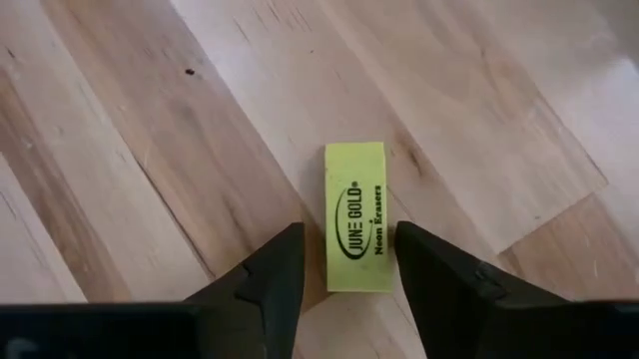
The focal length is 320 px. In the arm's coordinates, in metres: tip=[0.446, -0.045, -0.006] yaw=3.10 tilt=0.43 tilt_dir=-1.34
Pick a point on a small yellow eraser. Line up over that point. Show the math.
Small yellow eraser: pixel (356, 218)
Spot straight below the gripper: (357, 235)
Gap right in the picture: about 0.001 m
Gap up in the picture: about 0.006 m
Picture right, in the arm's axes = (cos(yaw), sin(yaw)) = (cos(3.10), sin(3.10)) = (-0.999, 0.042)
Picture up, in the arm's axes = (-sin(yaw), cos(yaw)) = (-0.042, -0.999)
Move = gap right * picture right + gap up * picture up = 0.001 * (-0.999, 0.042) + 0.006 * (-0.042, -0.999) = (-0.001, -0.006) m
Target = tip + move = (0.446, -0.045) + (-0.001, -0.006) = (0.445, -0.051) m
Length of the move = sqrt((-0.001)^2 + (-0.006)^2) = 0.006 m
Already lined up (within 0.02 m)? 0.006 < 0.02, so yes
